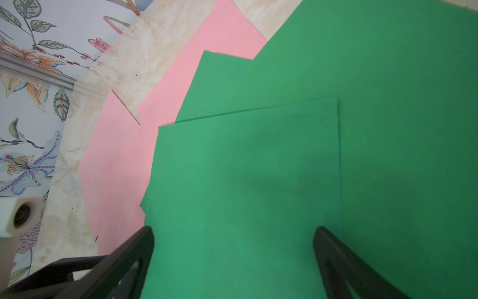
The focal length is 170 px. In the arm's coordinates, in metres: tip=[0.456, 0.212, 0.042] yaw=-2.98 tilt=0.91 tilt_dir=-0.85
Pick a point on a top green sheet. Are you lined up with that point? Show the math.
Top green sheet: at (245, 168)
Where the gripper would land if lowered straight down: (256, 230)
Error right in the image ≈ -0.008 m
Error up in the image ≈ 0.041 m
Image right, in the arm's axes = (cos(yaw), sin(yaw)) = (cos(-2.98), sin(-2.98)) = (-0.987, -0.161)
Image up, in the arm's axes = (-sin(yaw), cos(yaw)) = (0.161, -0.987)
Move = error right × image right + error up × image up = -0.008 × (-0.987, -0.161) + 0.041 × (0.161, -0.987) = (0.014, -0.039) m
New position = tip + move = (0.456, 0.212) + (0.014, -0.039) = (0.470, 0.173) m
Distance to move = √(0.014² + (-0.039)²) = 0.041 m
Lined up (within 0.02 m)? 0.041 ≥ 0.02, so no
